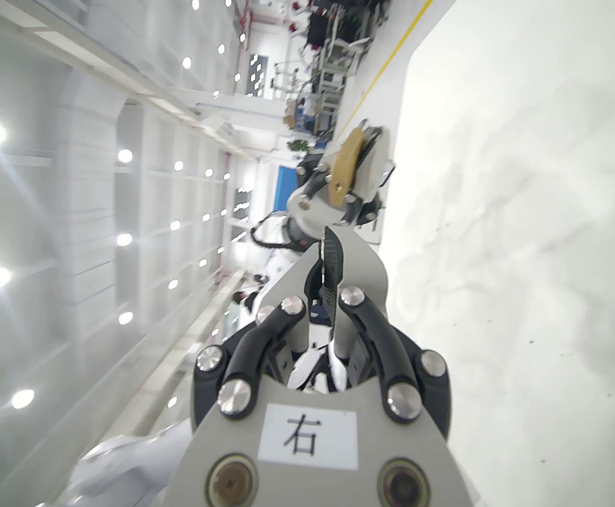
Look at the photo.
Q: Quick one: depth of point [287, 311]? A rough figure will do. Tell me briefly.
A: The camera is 8 cm from point [287, 311].
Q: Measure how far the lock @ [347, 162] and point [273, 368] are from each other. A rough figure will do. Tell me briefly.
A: It comes to 12 cm.
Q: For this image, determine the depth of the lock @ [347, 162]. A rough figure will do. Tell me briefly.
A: I'd estimate 15 cm.
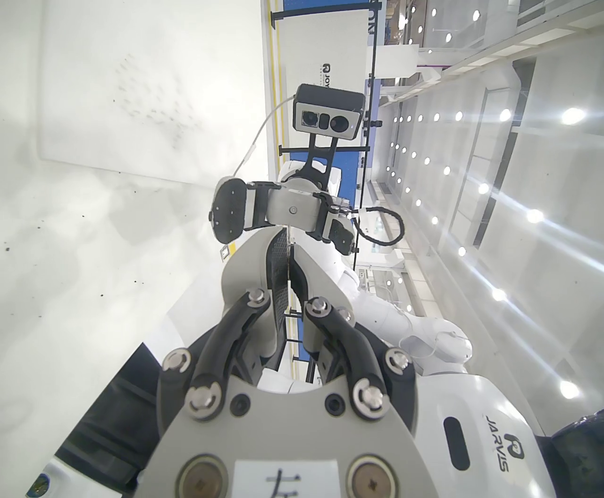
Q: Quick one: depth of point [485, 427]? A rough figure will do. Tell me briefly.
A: The camera is 30 cm from point [485, 427].
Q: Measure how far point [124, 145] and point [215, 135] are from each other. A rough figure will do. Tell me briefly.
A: It comes to 19 cm.
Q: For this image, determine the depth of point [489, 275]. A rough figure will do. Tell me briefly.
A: I'd estimate 401 cm.
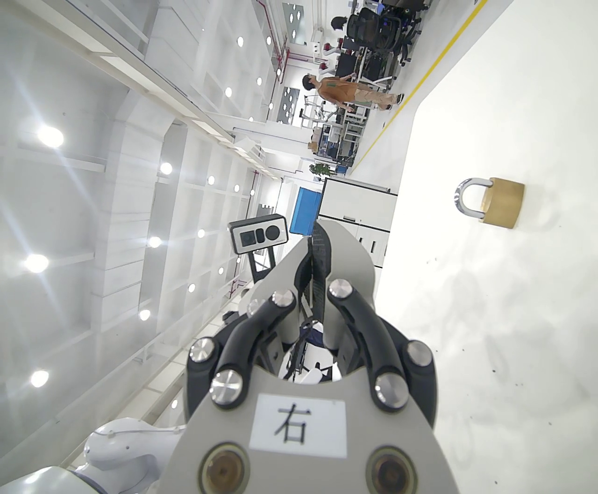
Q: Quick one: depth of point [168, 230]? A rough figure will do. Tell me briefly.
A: The camera is 389 cm from point [168, 230].
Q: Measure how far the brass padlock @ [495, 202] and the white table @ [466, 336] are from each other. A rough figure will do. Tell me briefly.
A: It comes to 14 cm.
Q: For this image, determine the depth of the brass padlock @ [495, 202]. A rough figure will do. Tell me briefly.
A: I'd estimate 20 cm.
